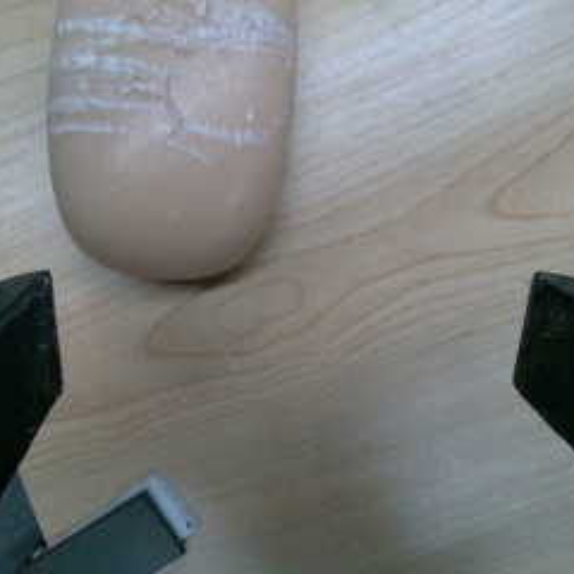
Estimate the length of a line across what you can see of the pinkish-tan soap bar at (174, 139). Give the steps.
Physical span: about 5.3 cm
Edges: (51, 139), (285, 139)
Apparent span = 285 - 51 = 234 px
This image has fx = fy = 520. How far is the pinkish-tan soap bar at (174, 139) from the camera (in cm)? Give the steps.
Distance from the camera = focal length * physical span / apparent span = 520 * 5.3 / 234 = 11.8 cm
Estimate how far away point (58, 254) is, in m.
0.14
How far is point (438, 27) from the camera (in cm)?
13.5
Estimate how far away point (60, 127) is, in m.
0.12
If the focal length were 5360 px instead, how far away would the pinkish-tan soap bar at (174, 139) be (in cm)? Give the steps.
Distance from the camera = focal length * physical span / apparent span = 5360 * 5.3 / 234 = 121.4 cm
